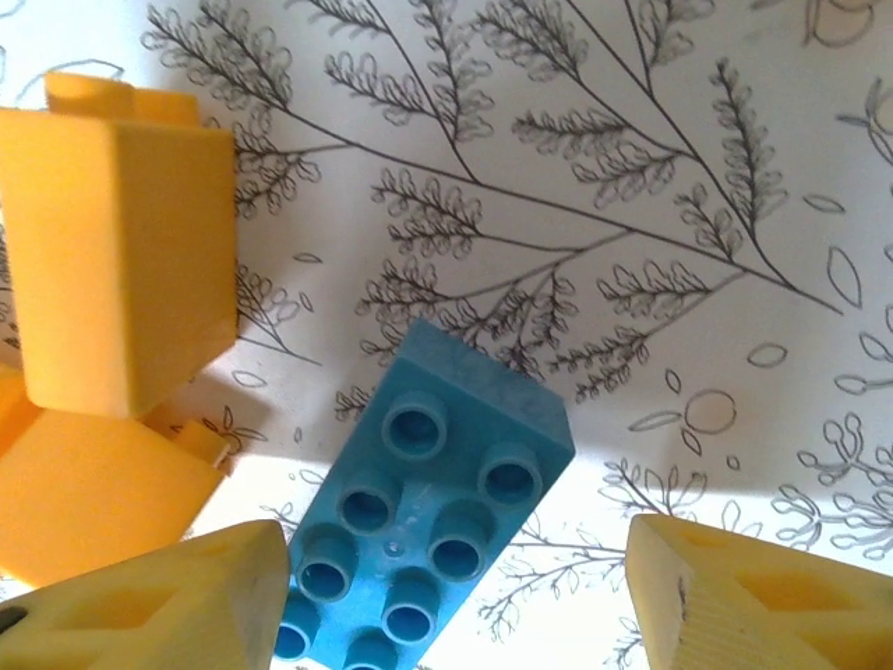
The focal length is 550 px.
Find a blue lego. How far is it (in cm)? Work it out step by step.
Location: (461, 443)
Endpoints: (328, 476), (488, 566)
Size in the image = √((488 - 328)² + (566 - 476)²) = 184 px
Actual size ≈ 3.0 cm
Distance from the camera = focal length · actual size / size in the image = 550 · 3.0 / 184 = 9.0 cm
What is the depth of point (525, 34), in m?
0.082
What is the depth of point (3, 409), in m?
0.087
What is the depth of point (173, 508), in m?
0.093
